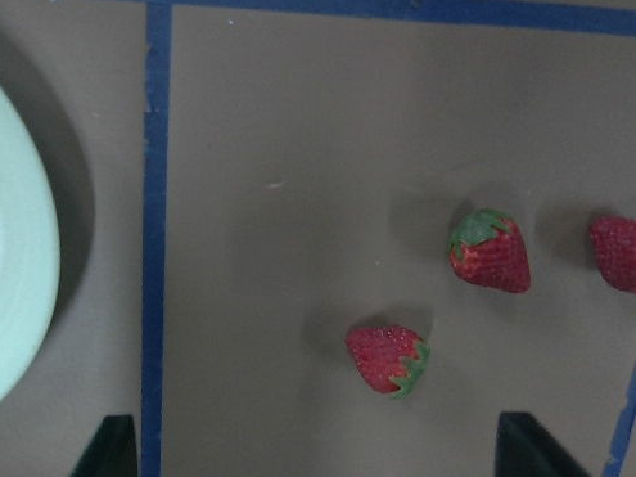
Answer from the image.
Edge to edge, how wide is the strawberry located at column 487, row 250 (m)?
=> 0.029 meters.
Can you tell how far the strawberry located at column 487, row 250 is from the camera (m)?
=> 0.241 meters.
